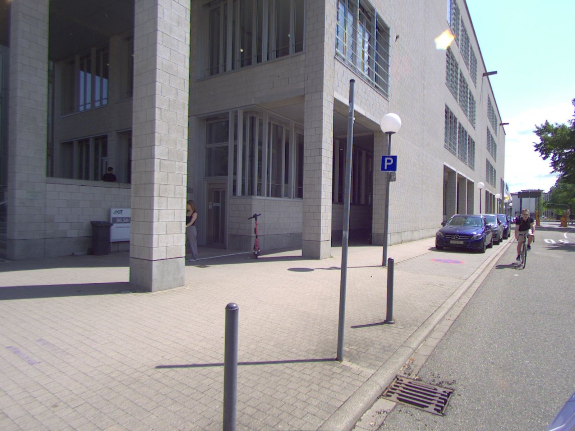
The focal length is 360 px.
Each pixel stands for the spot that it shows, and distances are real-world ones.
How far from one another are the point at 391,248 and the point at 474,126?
91.2 ft

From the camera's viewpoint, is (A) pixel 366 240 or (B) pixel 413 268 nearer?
(B) pixel 413 268

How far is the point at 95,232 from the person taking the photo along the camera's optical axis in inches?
409

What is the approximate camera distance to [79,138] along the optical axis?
60.5 ft

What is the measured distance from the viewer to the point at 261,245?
12171 mm

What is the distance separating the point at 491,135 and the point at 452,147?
29466 millimetres

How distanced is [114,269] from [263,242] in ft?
17.6

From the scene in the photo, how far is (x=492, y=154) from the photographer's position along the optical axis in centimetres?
5105

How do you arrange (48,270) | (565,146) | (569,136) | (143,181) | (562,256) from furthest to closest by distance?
1. (565,146)
2. (569,136)
3. (562,256)
4. (48,270)
5. (143,181)

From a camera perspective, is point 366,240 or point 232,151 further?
point 366,240

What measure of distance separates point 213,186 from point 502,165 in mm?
70394

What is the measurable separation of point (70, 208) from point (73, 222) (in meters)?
0.37

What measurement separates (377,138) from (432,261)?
641cm

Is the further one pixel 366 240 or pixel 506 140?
pixel 506 140

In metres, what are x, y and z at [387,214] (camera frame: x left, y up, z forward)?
(-4.24, 0.04, 14.83)

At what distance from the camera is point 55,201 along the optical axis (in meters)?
9.77

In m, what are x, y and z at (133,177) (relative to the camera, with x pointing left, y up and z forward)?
(2.62, 0.63, 6.18)

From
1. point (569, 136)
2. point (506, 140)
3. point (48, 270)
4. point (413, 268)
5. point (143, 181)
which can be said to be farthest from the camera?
point (506, 140)

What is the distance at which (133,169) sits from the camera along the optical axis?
6.17 m

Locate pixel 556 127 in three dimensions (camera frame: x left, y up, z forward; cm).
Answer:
(-3433, 1079, 4392)

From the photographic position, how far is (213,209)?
45.4ft

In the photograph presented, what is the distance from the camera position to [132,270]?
6164mm

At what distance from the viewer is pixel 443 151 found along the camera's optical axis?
23412 millimetres
